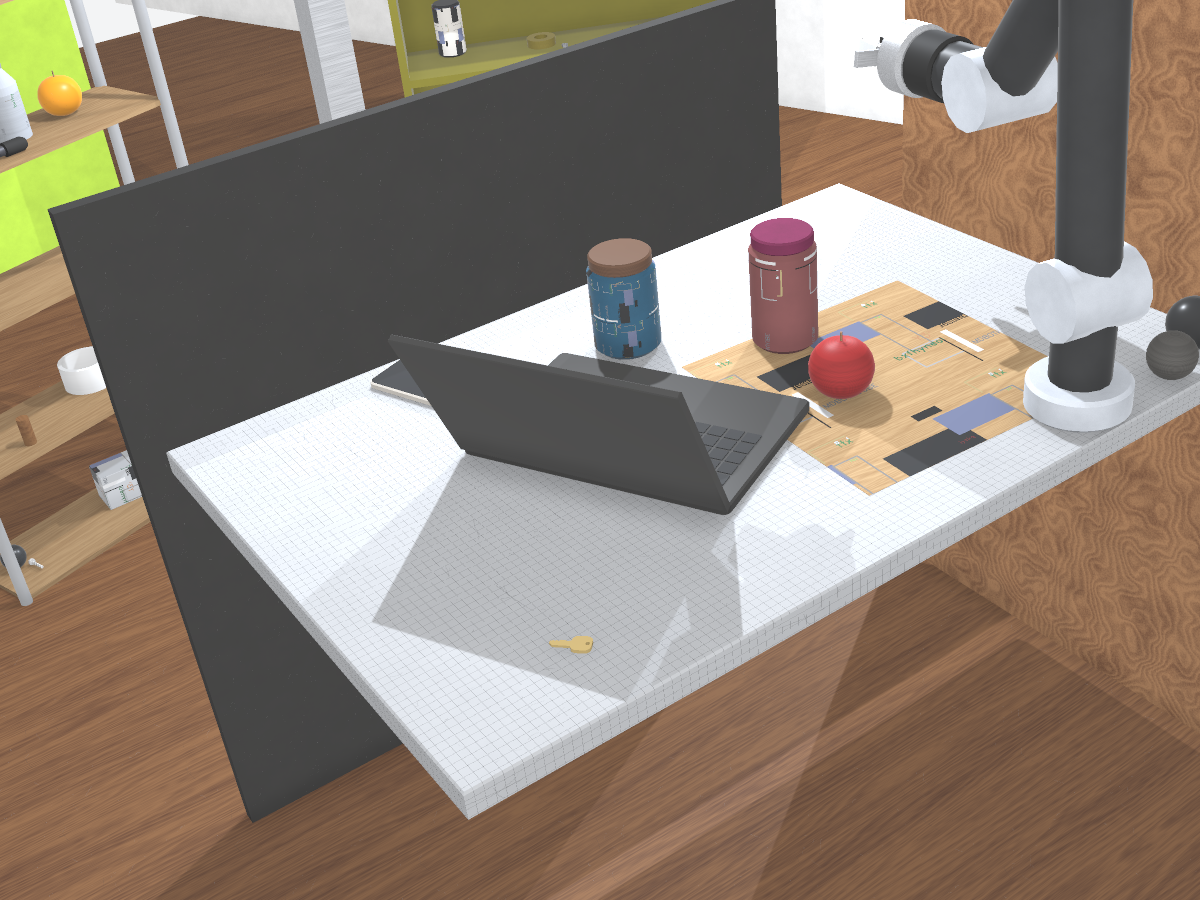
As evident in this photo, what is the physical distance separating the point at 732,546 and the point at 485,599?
229 millimetres

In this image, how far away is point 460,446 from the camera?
149.1cm

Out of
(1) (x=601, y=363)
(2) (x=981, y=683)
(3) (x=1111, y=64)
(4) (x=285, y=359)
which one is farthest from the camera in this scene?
(2) (x=981, y=683)

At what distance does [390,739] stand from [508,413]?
2.938ft

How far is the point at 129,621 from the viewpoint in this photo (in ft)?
8.004

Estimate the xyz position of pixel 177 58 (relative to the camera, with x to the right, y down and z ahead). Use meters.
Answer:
(-1.483, -1.374, 5.103)

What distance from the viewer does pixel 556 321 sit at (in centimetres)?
172.5

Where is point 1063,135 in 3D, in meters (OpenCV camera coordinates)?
(0.418, -0.284, 1.311)

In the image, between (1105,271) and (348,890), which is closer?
(1105,271)

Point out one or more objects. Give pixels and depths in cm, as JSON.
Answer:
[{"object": "jar", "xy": [623, 298], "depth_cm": 158.4}]

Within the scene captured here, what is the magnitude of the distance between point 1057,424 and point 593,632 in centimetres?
52.1

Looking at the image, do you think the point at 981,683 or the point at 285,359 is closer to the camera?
the point at 285,359

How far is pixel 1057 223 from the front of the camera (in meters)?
1.360

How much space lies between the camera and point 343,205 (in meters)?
1.717

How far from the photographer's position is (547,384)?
1.289 meters

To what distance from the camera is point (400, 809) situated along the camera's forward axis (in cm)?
202.3

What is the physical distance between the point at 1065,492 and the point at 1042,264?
0.737 meters

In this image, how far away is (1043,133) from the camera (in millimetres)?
1818
